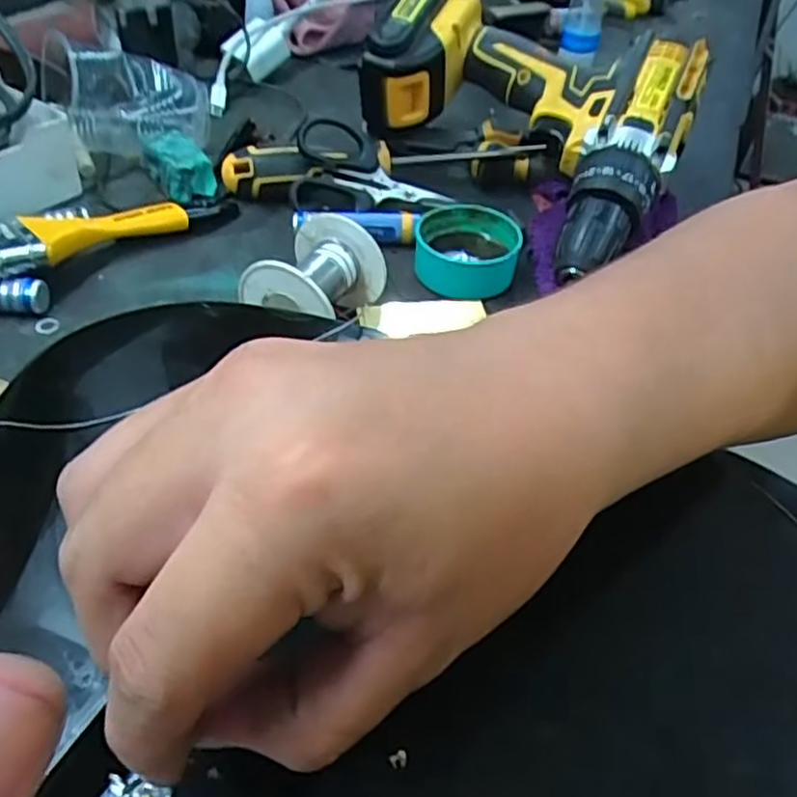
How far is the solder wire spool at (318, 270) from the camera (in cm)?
35.5
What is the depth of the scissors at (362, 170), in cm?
44.4
